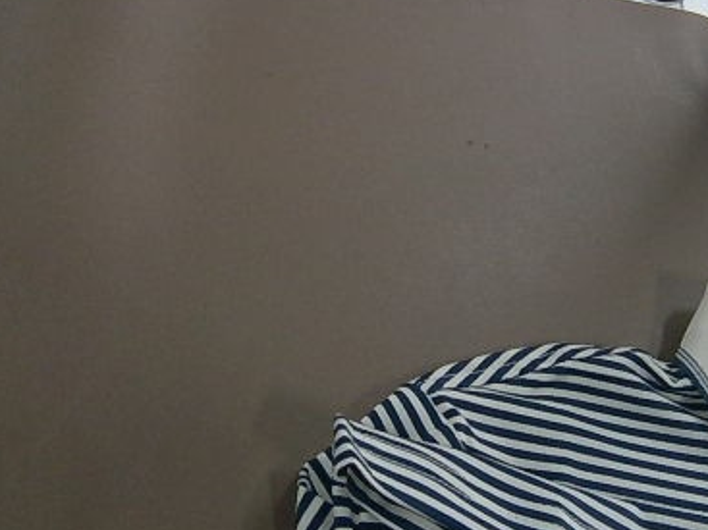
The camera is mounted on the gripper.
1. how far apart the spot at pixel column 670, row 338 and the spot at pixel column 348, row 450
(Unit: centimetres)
Best guess: 15.4 cm.
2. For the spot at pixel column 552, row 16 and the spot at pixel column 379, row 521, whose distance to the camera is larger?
It's the spot at pixel column 552, row 16.
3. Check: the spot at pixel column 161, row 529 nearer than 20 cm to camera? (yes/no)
no
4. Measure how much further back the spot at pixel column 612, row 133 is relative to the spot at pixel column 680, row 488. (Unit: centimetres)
My estimate is 8.8 cm.
